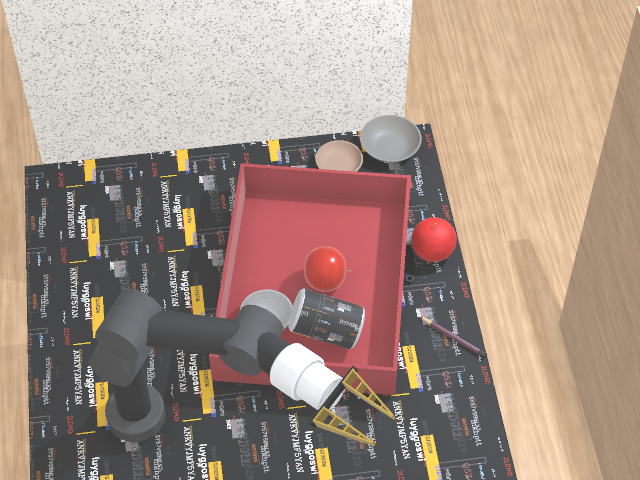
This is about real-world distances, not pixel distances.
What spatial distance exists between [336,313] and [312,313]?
0.040 metres

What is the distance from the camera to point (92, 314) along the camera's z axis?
7.813ft

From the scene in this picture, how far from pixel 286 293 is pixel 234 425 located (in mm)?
266

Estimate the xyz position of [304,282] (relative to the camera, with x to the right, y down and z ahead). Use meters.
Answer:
(-0.027, 0.073, 2.416)

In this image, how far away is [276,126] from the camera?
2.983 m

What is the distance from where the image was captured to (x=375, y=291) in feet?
7.891

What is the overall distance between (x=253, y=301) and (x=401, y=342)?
10.18 inches

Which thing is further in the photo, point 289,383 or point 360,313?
point 360,313

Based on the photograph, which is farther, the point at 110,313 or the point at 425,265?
the point at 425,265

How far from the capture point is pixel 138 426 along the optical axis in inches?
87.17

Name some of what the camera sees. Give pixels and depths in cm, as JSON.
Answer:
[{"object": "bowl", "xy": [390, 138], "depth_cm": 260.8}]

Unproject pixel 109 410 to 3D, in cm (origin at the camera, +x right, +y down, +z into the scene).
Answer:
(-33.3, 27.0, 223.1)

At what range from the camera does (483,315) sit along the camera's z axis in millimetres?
3312

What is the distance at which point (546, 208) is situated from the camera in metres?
3.501

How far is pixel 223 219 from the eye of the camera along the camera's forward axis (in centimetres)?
250.1

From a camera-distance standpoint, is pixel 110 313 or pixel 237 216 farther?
pixel 237 216

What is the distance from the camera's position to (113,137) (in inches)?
115.73

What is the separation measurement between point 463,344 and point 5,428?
1.256m
